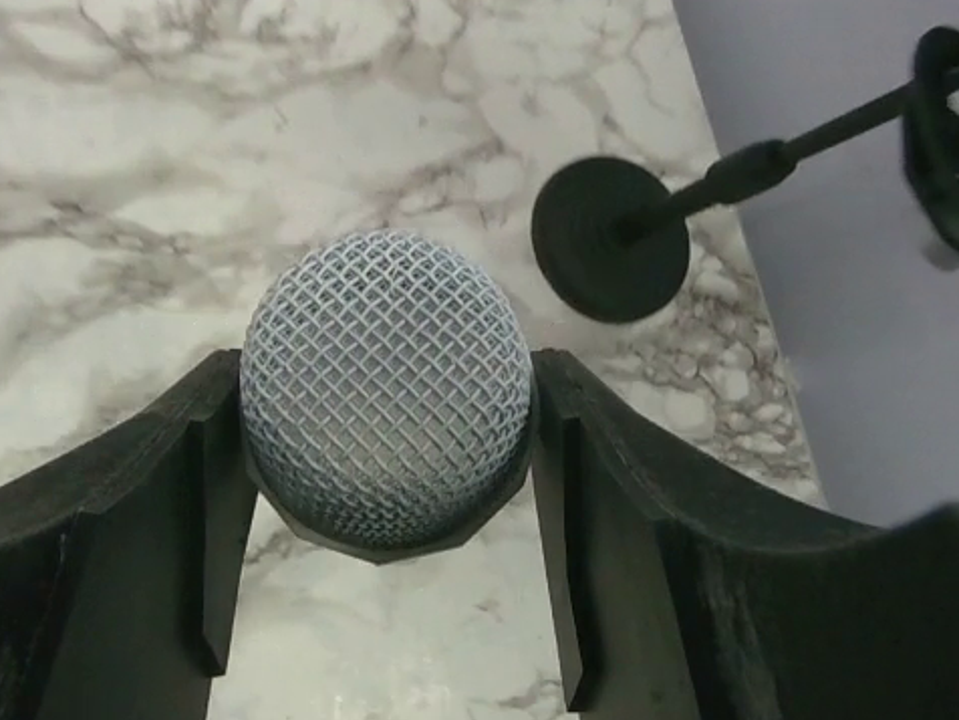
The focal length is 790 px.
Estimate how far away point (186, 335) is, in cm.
40.6
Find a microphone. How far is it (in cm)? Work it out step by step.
Location: (385, 360)
Edge pixels: (386, 230), (386, 561)
Size in pixels = 561 - 230 = 331 px
Physical size ≈ 5.1 cm
Depth = focal length · physical size / size in pixels = 790 · 5.1 / 331 = 12.2 cm
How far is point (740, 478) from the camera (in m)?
0.085
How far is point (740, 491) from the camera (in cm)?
8.0
